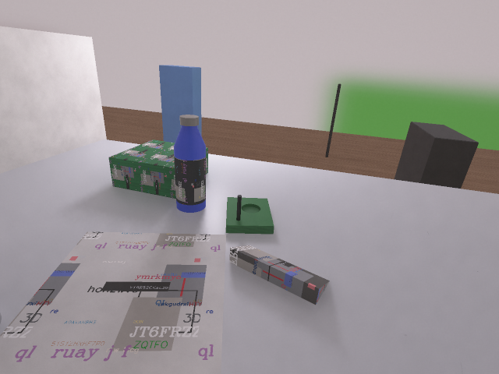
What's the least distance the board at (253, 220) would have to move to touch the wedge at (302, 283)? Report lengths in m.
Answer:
~0.031 metres.
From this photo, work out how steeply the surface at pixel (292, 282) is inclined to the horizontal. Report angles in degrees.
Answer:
~89°.
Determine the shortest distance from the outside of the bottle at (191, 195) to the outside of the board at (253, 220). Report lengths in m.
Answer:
~0.039 metres.
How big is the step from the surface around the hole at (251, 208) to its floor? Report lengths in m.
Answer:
~0.006 metres.
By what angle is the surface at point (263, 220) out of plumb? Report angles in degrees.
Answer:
~90°.
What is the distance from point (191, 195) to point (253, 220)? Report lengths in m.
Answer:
~0.117 metres.
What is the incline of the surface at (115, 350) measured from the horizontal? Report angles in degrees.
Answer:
~0°.
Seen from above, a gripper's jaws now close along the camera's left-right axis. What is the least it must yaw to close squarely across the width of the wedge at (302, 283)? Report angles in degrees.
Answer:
~58°.
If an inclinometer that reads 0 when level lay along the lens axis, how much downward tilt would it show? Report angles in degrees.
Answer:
~24°.
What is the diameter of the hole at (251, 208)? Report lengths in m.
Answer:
~0.034 metres.
